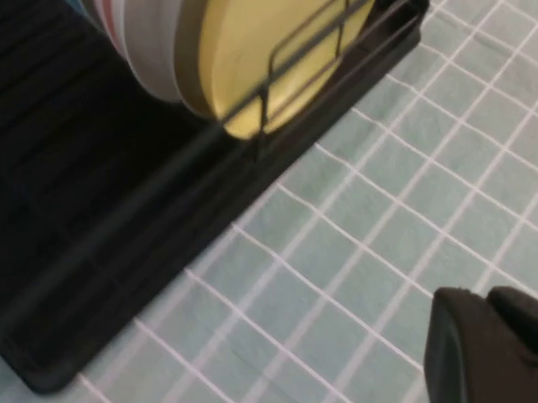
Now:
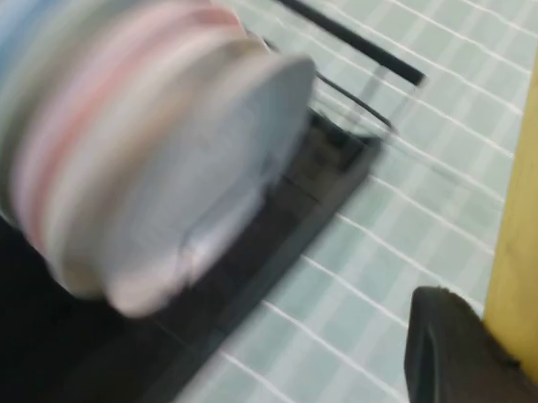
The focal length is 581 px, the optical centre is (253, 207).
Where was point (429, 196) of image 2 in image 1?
[479, 61]
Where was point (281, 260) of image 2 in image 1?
[331, 109]
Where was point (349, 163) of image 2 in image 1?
[401, 30]
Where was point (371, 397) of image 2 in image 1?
[409, 224]
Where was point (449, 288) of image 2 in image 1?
[494, 137]
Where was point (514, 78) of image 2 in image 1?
out of view
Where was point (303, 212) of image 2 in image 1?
[354, 69]
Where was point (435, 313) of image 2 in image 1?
on the gripper
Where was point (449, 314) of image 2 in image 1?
on the gripper
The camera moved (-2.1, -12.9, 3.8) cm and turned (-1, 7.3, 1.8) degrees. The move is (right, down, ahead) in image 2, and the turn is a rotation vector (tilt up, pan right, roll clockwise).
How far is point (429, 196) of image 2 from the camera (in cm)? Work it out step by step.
Same point in image 1: (479, 61)
Lens distortion: small
With the camera's turn undone = (479, 61) rotated by (1, -7.3, -1.8) degrees = (394, 50)
Parallax in y = 50 - 196 = -146 px
Pixels from centre = 50 - 207 = -157 px
Depth = (focal length * move down - pixels from centre * move ahead) / parallax = (581 * (-12.9) - (-157) * 3.8) / (-146) = (-7494.9 - (-596.6)) / (-146) = -6898.3 / (-146) = 47.2 cm
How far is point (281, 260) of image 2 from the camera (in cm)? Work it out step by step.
Same point in image 1: (331, 109)
Lens distortion: small
With the camera's turn undone = (331, 109) rotated by (1, -7.3, -1.8) degrees = (253, 98)
Parallax in y = 98 - 260 = -162 px
Pixels from centre = 98 - 207 = -109 px
Depth = (focal length * move down - pixels from centre * move ahead) / parallax = (581 * (-12.9) - (-109) * 3.8) / (-162) = (-7494.9 - (-414.2)) / (-162) = -7080.7 / (-162) = 43.7 cm
